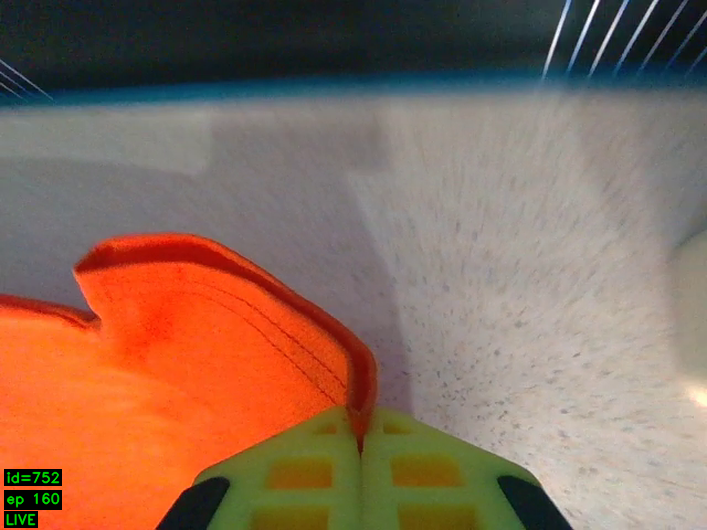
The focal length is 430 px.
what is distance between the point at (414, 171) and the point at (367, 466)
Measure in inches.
Around 12.3 inches.
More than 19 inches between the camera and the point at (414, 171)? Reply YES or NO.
NO
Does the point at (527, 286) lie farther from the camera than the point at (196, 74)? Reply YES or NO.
NO
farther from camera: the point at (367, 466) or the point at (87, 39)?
Looks like the point at (87, 39).
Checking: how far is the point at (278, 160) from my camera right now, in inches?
Maybe 15.0 inches.
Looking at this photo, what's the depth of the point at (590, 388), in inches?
It's roughly 11.8 inches from the lens.
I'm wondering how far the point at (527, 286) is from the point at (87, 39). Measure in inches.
16.6 inches
